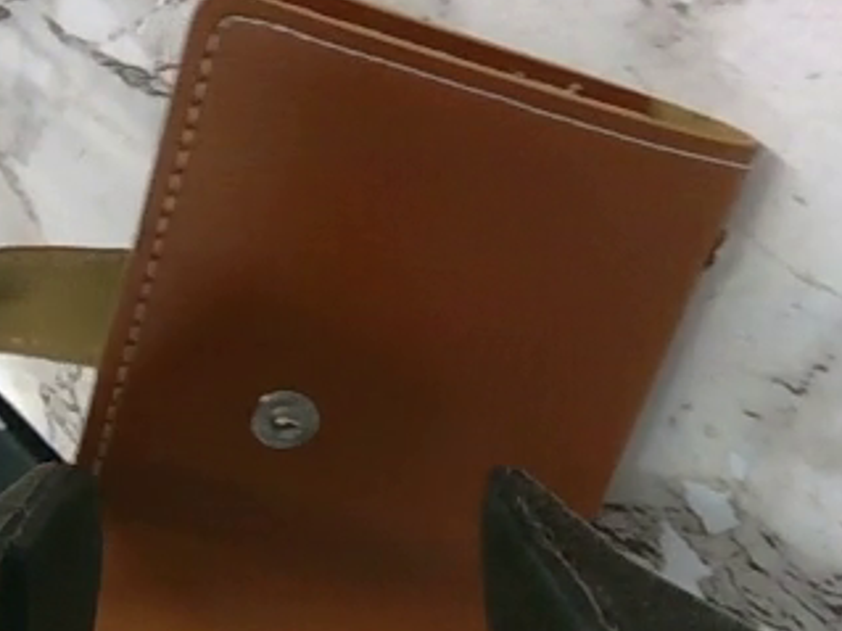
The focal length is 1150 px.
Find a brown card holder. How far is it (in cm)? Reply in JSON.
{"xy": [431, 220], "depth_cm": 14.7}
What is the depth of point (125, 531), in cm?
16.1
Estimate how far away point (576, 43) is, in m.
0.17
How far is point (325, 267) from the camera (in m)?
0.15
